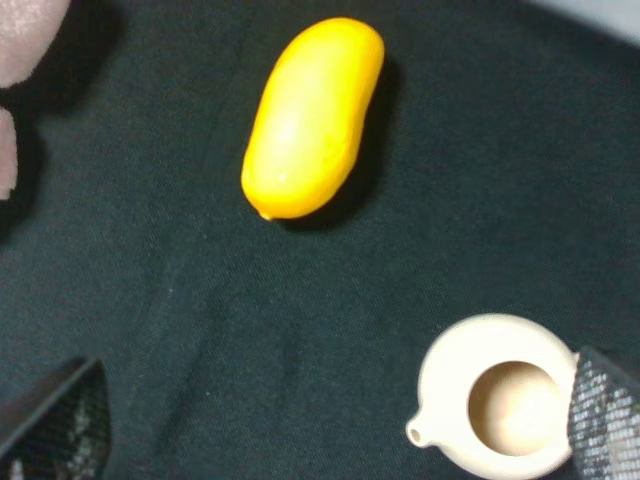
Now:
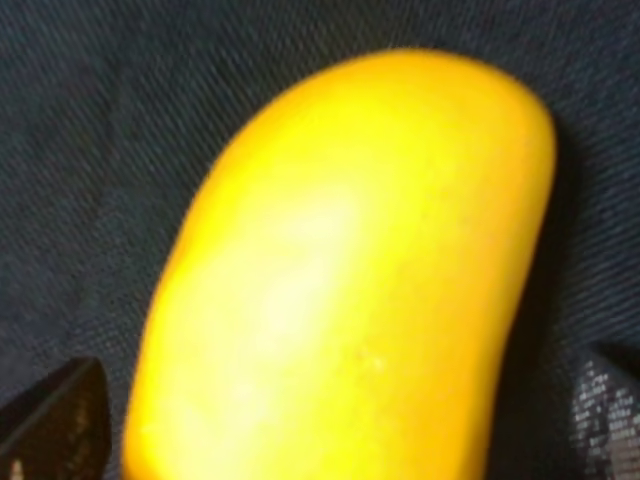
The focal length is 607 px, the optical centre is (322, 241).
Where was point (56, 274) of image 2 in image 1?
[213, 99]
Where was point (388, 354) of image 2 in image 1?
[337, 83]
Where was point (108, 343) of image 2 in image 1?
[230, 126]
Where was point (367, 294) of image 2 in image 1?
[332, 68]
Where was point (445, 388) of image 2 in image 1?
[351, 96]
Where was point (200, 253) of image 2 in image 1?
[286, 61]
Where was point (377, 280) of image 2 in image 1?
[335, 66]
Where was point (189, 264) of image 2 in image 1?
[283, 64]
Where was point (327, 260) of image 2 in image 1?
[322, 60]
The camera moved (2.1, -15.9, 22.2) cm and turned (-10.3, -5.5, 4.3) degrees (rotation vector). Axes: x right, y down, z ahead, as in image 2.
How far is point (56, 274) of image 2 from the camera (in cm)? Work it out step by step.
In image 1: (213, 99)
Lens distortion: small
Corrected for the turn = (213, 99) rotated by (10.3, 5.5, -4.3) degrees = (253, -13)
Shift in y = -13 − 274 = -287 px
Pixels from centre = -13 − 241 = -254 px
Depth = (focal length × move down − pixels from centre × move ahead) ÷ shift = (607 × (-15.9) − (-254) × 22.2) ÷ (-287) = (-9651.3 − (-5638.8)) ÷ (-287) = -4012.5 ÷ (-287) = 14.0 cm
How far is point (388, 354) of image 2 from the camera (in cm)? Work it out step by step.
In image 1: (337, 83)
Lens distortion: small
Corrected for the turn = (337, 83) rotated by (10.3, 5.5, -4.3) degrees = (382, -45)
Shift in y = -45 − 354 = -399 px
Pixels from centre = -45 − 241 = -286 px
Depth = (focal length × move down − pixels from centre × move ahead) ÷ shift = (607 × (-15.9) − (-286) × 22.2) ÷ (-399) = (-9651.3 − (-6349.2)) ÷ (-399) = -3302.1 ÷ (-399) = 8.3 cm
